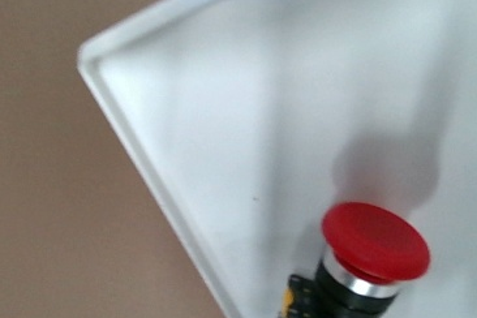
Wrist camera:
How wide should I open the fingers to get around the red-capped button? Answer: ~4cm
